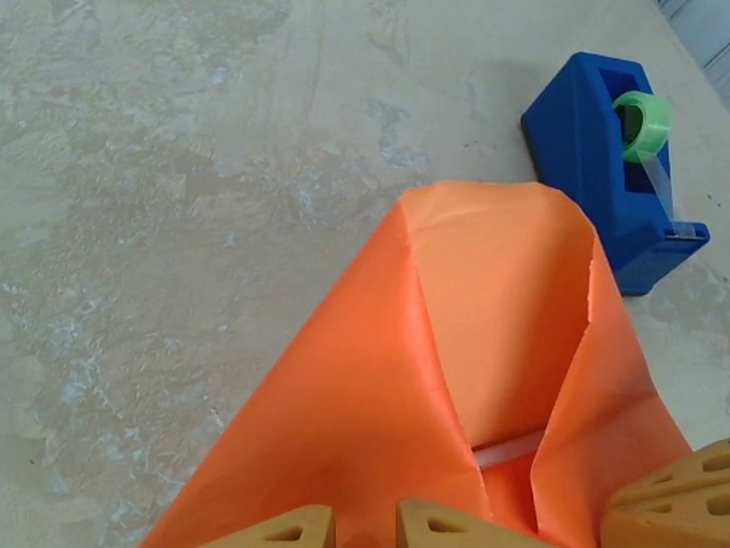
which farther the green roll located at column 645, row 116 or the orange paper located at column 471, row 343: green roll
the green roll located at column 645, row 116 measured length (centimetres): 4.3
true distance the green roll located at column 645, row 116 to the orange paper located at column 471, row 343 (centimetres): 31.0
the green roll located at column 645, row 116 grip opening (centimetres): 2.9
